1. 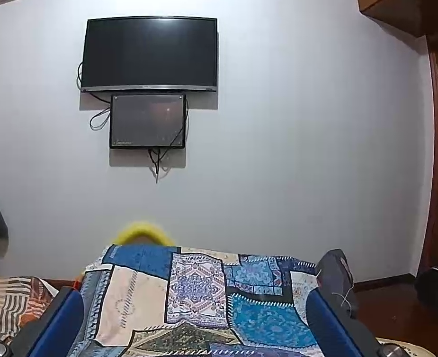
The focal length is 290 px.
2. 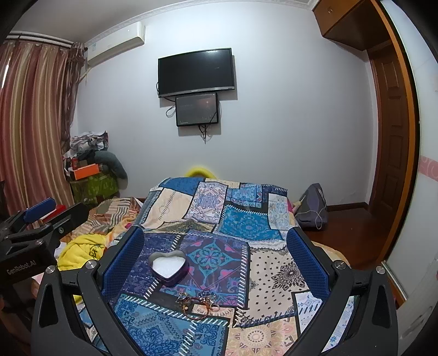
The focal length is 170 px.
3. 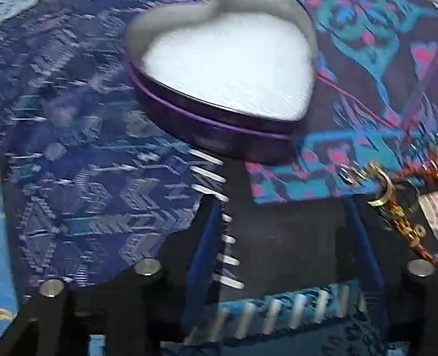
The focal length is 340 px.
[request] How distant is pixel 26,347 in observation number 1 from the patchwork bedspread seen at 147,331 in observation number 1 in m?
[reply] Around 0.62 meters
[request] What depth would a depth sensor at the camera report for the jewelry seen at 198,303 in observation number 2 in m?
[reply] Around 0.30 meters
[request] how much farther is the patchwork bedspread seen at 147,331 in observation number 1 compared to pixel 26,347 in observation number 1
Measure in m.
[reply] Around 0.53 meters
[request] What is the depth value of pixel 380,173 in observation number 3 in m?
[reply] Around 0.16 meters
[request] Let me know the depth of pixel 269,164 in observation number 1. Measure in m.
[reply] Around 1.67 meters
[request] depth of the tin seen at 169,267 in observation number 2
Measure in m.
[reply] Around 0.36 meters
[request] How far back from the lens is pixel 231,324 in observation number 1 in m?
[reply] Around 0.69 meters
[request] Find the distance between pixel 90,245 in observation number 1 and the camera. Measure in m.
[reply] Around 1.53 meters
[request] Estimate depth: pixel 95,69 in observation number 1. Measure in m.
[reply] Around 1.39 meters
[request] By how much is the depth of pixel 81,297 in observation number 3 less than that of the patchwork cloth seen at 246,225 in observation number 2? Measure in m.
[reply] 0.65 meters
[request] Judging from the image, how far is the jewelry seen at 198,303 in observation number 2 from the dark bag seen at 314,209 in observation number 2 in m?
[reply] Around 1.41 meters
